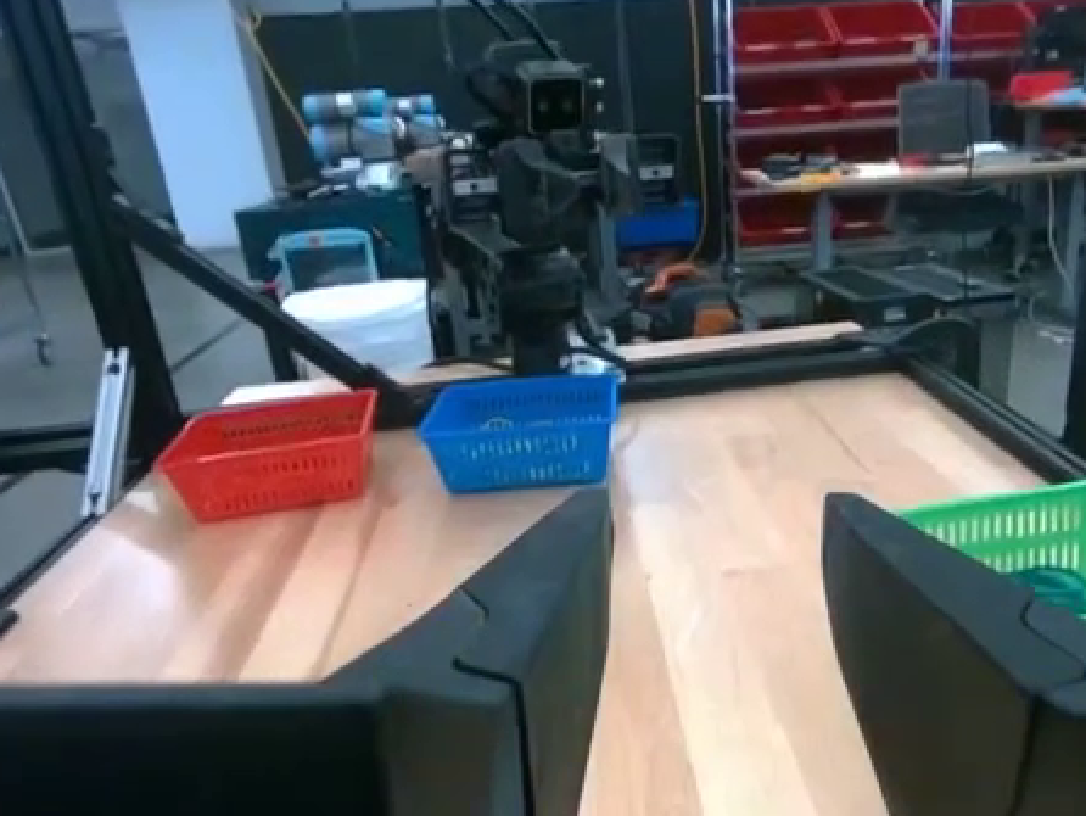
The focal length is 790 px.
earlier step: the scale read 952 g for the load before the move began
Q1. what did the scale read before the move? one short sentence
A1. the scale read 952 g.

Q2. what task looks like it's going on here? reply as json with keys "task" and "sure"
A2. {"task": "possibly sorting or moving items between baskets on a table", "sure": false}

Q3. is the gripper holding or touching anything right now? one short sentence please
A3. no, the jaws are open and there's nothing between them.

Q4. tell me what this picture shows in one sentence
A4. an open black gripper is over a wooden table with red, blue and green plastic baskets, and there's a robot and workshop shelves in the background.

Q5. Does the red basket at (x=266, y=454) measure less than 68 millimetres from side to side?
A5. no

